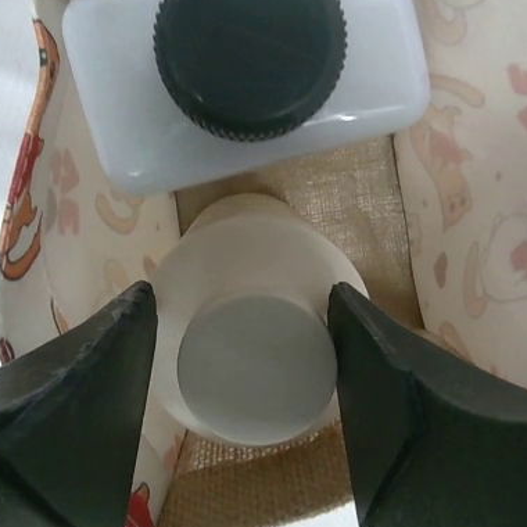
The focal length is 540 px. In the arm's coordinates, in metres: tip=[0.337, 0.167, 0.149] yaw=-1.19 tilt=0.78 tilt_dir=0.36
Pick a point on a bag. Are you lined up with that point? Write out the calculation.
Bag: at (515, 225)
Where the gripper would land if lowered vertically: (242, 293)
Offset right in the picture: about 0.096 m
Offset up in the picture: about 0.016 m
Picture right, in the arm's axes = (cos(yaw), sin(yaw)) = (cos(-1.19), sin(-1.19)) = (0.372, -0.928)
Picture up, in the arm's axes = (-sin(yaw), cos(yaw)) = (0.928, 0.372)
Move = offset right * picture right + offset up * picture up = 0.096 * (0.372, -0.928) + 0.016 * (0.928, 0.372) = (0.051, -0.083) m
New position = tip + move = (0.337, 0.167) + (0.051, -0.083) = (0.388, 0.084) m
Distance to move = sqrt(0.051^2 + (-0.083)^2) = 0.097 m
Lined up (within 0.02 m)? 0.097 >= 0.02, so no
